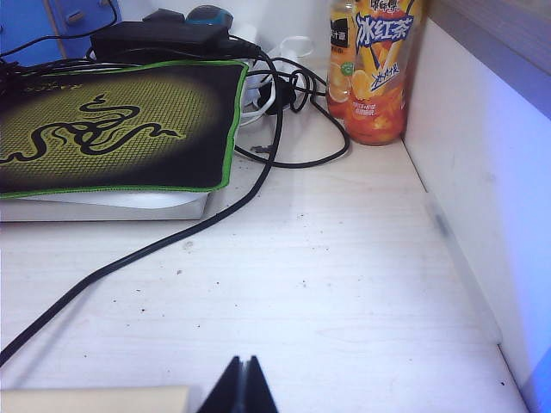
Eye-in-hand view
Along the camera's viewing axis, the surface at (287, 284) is 285 mm out.
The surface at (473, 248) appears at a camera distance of 280 mm.
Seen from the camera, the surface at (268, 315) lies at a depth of 265 mm.
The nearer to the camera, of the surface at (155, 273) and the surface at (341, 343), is the surface at (341, 343).
